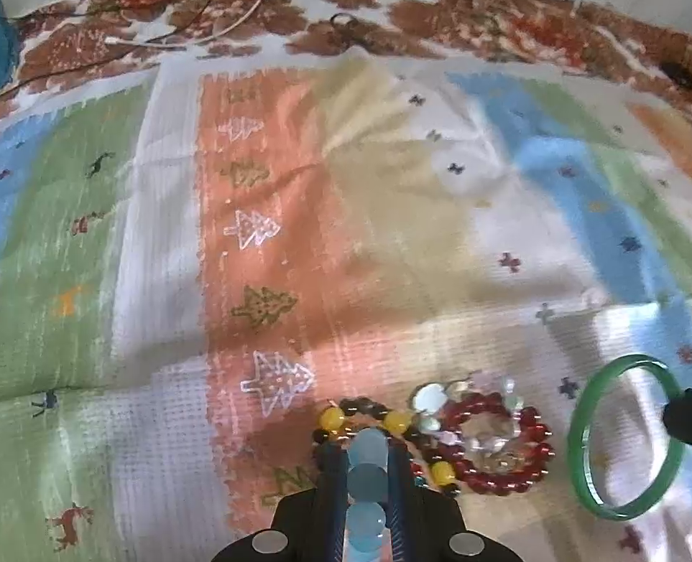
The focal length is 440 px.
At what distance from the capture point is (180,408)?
23.3cm

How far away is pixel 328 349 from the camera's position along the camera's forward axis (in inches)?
10.27

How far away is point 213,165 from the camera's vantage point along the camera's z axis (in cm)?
37.0

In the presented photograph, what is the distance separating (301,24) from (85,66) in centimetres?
32.1

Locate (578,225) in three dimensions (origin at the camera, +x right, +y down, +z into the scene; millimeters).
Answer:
(217, -59, 374)

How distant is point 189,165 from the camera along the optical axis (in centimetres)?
36.8

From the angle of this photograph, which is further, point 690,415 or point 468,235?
point 468,235

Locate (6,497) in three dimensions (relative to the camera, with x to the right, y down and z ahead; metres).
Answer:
(-0.211, 0.119, 0.186)

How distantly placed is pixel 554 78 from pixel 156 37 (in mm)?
605

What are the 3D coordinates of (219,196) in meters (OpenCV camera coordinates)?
(-0.103, -0.071, 0.347)

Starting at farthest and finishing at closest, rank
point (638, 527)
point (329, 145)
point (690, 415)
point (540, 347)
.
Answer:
point (329, 145) > point (540, 347) > point (638, 527) > point (690, 415)

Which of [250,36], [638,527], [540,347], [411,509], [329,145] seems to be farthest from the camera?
[250,36]

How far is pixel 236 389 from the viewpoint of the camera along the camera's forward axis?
0.246 meters

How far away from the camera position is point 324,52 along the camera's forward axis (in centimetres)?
54.0

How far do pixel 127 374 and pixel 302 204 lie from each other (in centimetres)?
18.7

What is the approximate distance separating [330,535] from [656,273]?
40.1cm

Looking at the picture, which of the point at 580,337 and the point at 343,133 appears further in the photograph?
the point at 343,133

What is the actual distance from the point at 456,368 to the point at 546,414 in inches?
2.71

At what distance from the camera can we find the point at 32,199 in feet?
1.114

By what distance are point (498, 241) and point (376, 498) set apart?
280 millimetres

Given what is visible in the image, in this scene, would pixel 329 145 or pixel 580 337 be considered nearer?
pixel 580 337

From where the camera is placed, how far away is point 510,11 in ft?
2.244

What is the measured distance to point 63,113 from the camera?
1.412 ft
